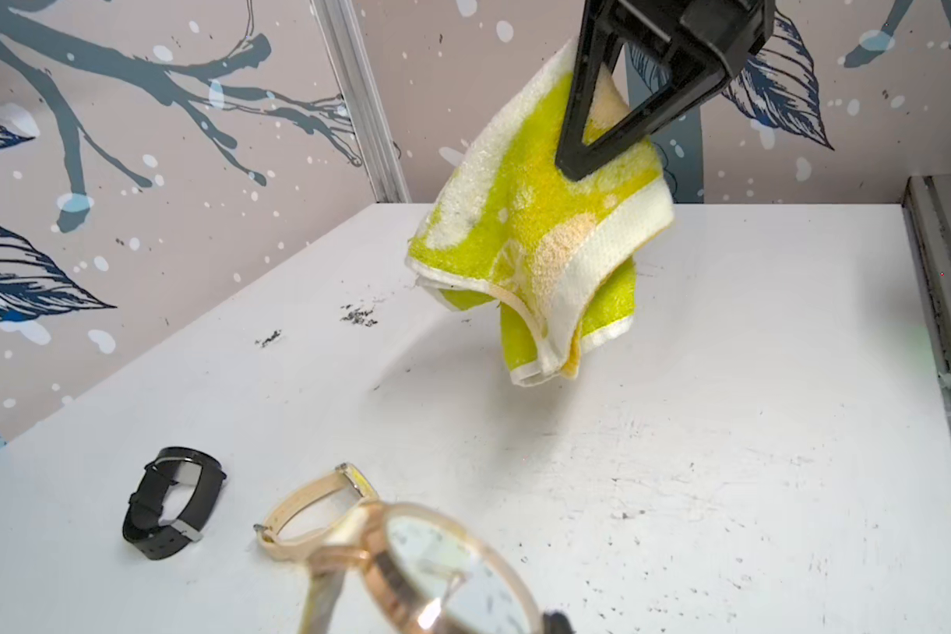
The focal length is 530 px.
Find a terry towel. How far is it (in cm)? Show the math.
Location: (525, 238)
Endpoints: (474, 141), (634, 308)
Span in pixels = √((634 − 474)² + (308 − 141)²) = 231 px
True span ≈ 11.6 cm
Distance from the camera = focal length × true span ÷ span in pixels = 530 × 11.6 ÷ 231 = 26.6 cm
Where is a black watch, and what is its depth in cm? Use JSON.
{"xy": [161, 537], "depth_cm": 32.1}
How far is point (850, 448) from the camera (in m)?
0.306
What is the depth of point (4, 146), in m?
0.482
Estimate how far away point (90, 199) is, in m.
0.543
